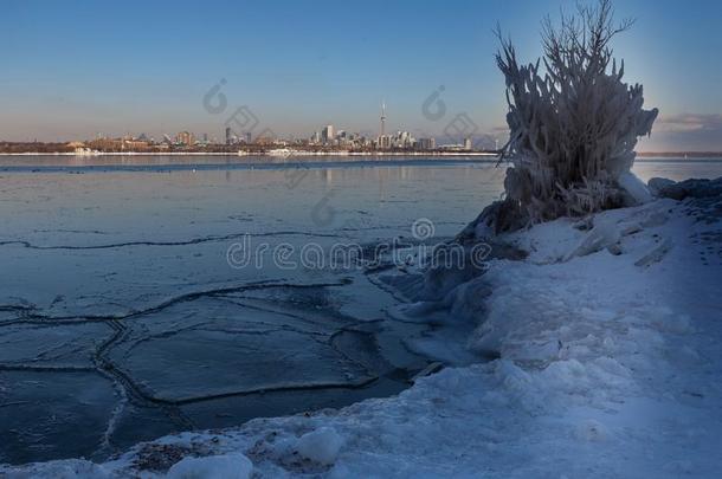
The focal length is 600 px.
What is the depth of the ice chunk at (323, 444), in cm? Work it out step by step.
Endpoints: (296, 444), (343, 444)
Actual size ≈ 28.3 cm
Size in pixels = 343 - 296 = 47 px
Distance = focal length × actual size / size in pixels = 600 × 28.3 / 47 = 361.3 cm
